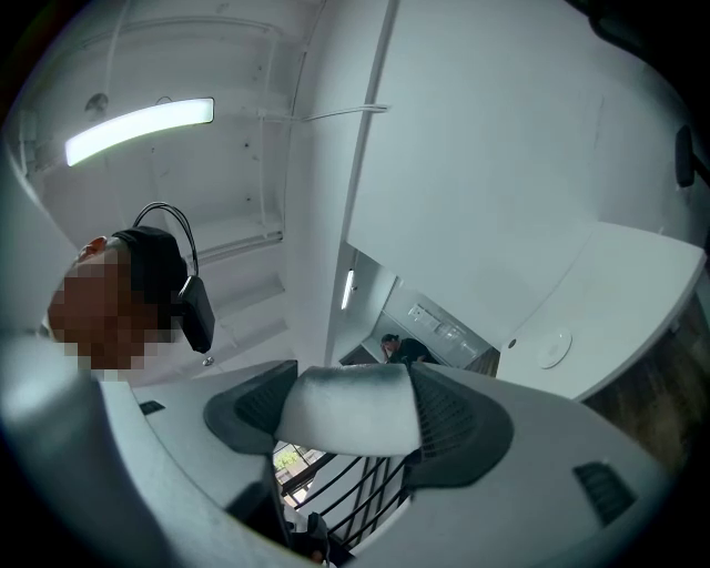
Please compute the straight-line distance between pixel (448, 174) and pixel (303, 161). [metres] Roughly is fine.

Approximately 1.2 m.

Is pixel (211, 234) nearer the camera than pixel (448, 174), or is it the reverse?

It looks like pixel (448, 174) is nearer.

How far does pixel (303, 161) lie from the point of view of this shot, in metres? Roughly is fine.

That's 1.3 m.

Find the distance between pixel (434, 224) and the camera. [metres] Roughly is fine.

It's about 0.8 m away.

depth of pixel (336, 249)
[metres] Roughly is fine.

Its depth is about 1.4 m.

